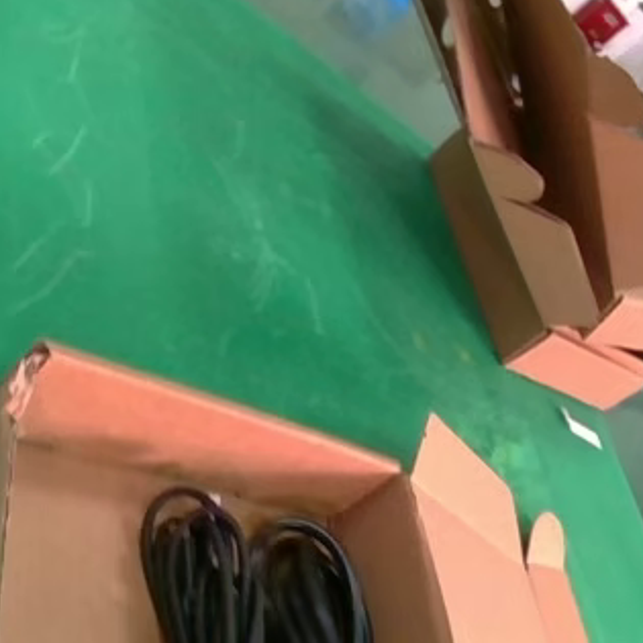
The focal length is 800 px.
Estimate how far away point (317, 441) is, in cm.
33.5
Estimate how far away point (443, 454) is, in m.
0.42
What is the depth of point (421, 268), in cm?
62.5
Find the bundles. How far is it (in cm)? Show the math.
Pixel: (254, 609)
Edge pixels: (160, 628), (262, 607)
Apparent size = sqrt((262 - 160)**2 + (628 - 607)**2) = 104 px
Physical size ~ 3.8 cm
Distance from the camera = focal length * physical size / apparent size = 800 * 3.8 / 104 = 29.2 cm
